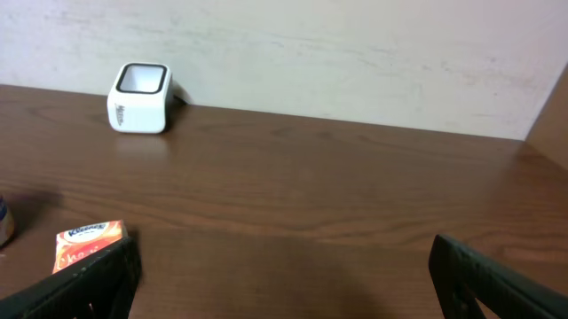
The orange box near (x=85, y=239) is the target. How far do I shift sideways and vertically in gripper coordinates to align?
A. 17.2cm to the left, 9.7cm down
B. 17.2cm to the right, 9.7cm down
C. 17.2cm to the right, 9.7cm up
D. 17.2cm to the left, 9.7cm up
A
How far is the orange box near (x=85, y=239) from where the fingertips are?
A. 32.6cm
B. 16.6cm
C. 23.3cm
C
